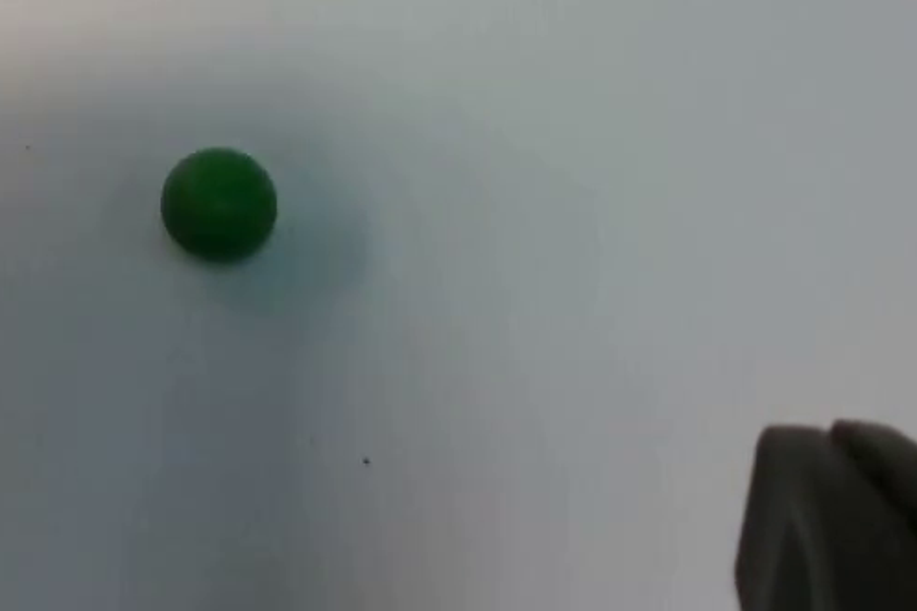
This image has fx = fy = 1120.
The width of the green ball at (220, 209) is 4.3 centimetres.
The distance from the camera to the green ball at (220, 209) is 40.5 centimetres.
